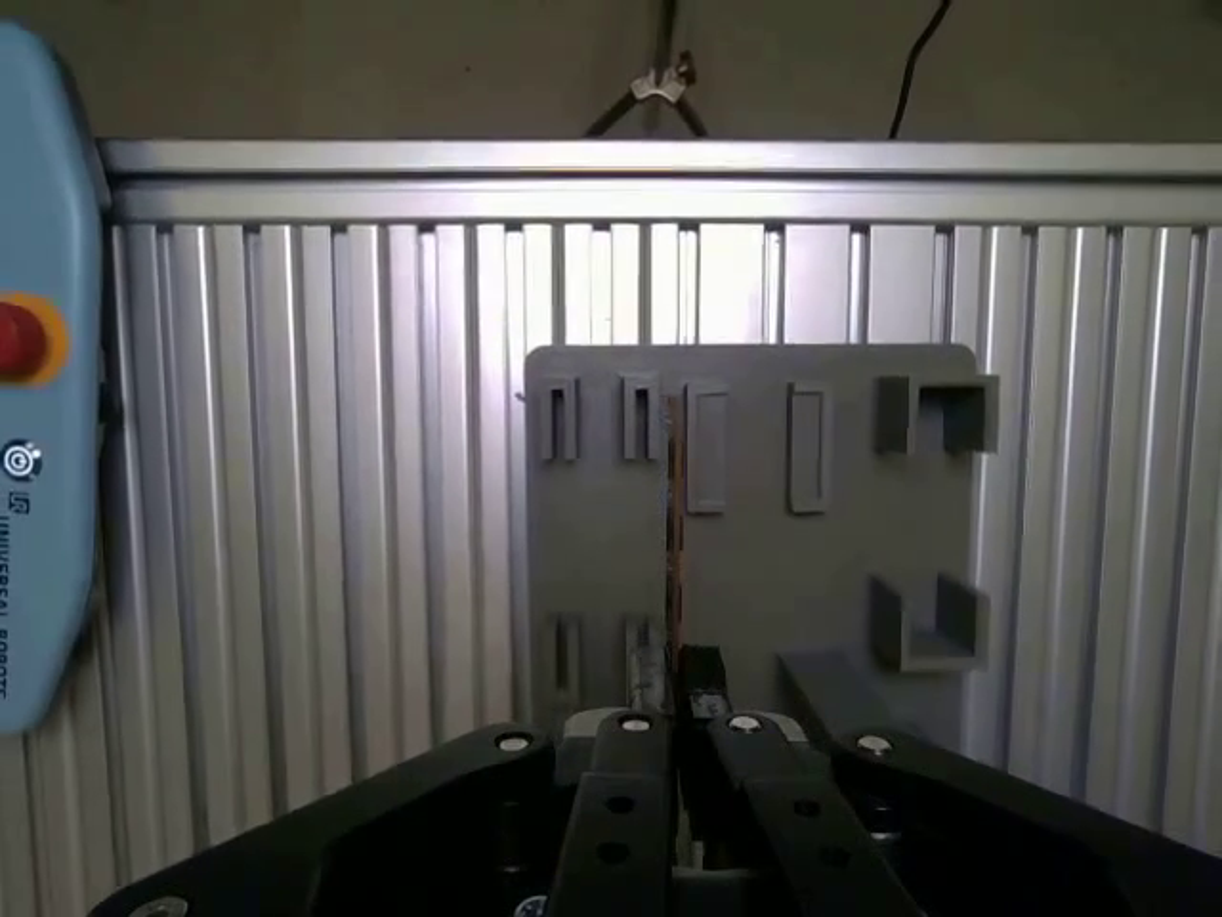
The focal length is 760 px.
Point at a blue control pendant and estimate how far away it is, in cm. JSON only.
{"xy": [39, 480], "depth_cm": 30.7}
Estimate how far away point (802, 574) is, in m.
0.35
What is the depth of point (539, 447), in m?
0.33
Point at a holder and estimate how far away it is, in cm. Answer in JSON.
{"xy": [841, 554], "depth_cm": 35.0}
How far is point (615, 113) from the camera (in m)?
0.83
